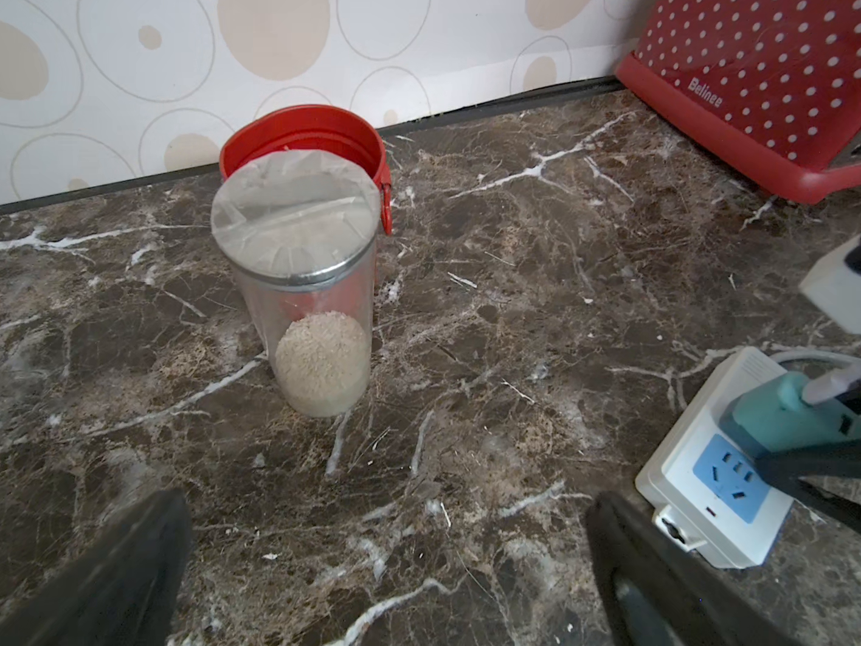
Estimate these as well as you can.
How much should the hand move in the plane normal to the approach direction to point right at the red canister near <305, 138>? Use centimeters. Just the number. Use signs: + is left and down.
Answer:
[+5.5, -4.2]
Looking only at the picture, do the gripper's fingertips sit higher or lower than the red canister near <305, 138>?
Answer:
lower
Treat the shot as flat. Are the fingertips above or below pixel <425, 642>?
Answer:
above
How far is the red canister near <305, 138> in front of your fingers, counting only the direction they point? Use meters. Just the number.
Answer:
0.233
